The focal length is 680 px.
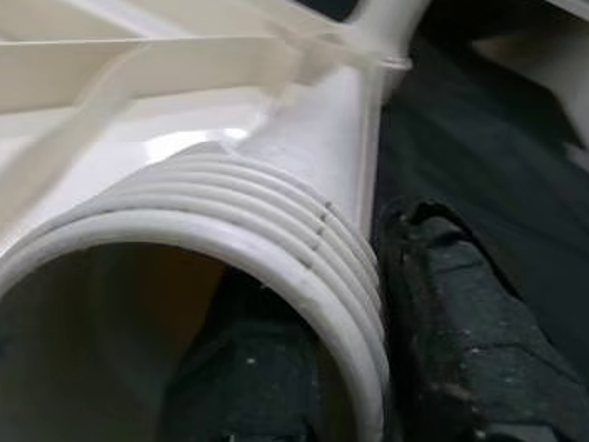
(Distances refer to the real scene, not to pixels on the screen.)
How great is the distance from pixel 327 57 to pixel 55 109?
0.653ft

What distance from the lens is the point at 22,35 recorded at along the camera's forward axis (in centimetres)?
31.4

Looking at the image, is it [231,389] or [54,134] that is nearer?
[231,389]

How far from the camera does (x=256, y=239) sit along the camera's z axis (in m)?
0.066

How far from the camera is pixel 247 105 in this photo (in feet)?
1.221

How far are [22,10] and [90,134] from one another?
0.087 meters

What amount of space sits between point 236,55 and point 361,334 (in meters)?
0.325

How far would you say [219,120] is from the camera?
13.57 inches

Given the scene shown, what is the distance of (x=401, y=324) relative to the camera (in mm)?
72

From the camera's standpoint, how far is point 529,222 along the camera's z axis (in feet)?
1.447

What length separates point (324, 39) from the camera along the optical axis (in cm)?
43.8

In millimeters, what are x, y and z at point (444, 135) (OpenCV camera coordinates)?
(110, -62, 494)

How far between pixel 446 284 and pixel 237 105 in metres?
0.305

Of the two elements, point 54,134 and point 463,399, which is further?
point 54,134

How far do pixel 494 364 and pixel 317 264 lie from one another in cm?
1.9

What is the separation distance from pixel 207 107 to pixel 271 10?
130mm

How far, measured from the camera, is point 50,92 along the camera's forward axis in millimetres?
279

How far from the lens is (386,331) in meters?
0.074

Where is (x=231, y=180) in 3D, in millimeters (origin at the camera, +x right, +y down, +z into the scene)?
(-7, -4, 75)

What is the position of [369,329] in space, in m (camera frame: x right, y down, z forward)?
(0.007, 0.011, 0.069)
